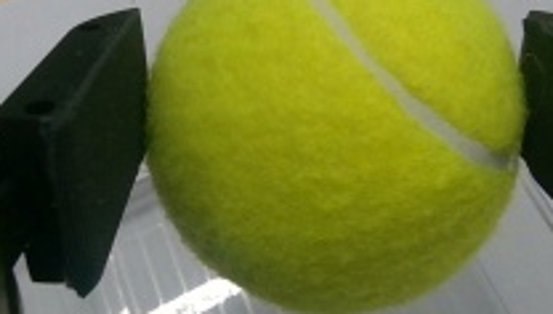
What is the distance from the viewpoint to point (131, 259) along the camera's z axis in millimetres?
242

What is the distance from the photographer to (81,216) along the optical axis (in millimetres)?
80

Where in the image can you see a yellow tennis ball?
[336, 123]

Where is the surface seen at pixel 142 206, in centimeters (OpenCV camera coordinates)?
(-5.7, 2.0, 24.9)

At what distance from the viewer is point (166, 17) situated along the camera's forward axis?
29.0 cm

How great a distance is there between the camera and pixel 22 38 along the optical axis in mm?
291

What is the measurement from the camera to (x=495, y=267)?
0.23 m

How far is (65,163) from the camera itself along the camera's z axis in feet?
0.25

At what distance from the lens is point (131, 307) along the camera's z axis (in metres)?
0.24

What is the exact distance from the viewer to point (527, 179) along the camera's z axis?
0.804 ft

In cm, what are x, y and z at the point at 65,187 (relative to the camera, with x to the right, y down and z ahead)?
(-2.8, 0.4, 7.7)
